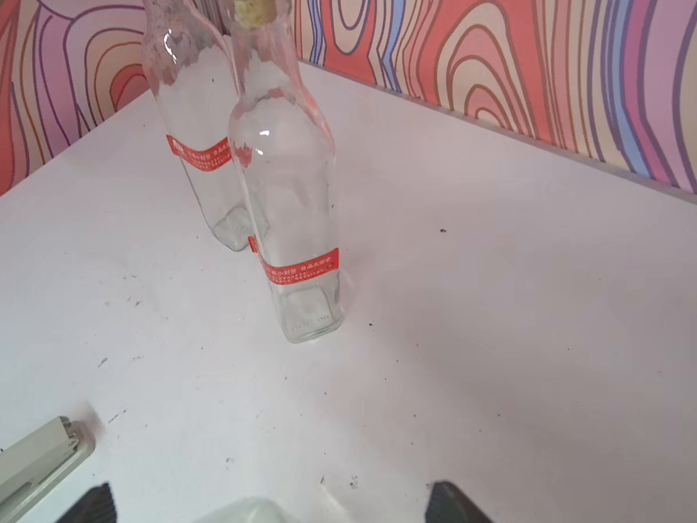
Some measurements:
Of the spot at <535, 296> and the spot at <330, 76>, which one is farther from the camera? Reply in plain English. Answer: The spot at <330, 76> is farther.
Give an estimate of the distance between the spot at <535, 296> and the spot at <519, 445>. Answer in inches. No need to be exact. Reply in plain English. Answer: It comes to 5 in.
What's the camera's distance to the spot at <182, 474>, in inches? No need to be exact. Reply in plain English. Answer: The spot at <182, 474> sits about 11 in away.
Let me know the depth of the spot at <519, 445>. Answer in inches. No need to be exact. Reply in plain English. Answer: 12 in.
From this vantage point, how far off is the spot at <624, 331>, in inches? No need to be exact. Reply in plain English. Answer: Somewhere near 14 in.
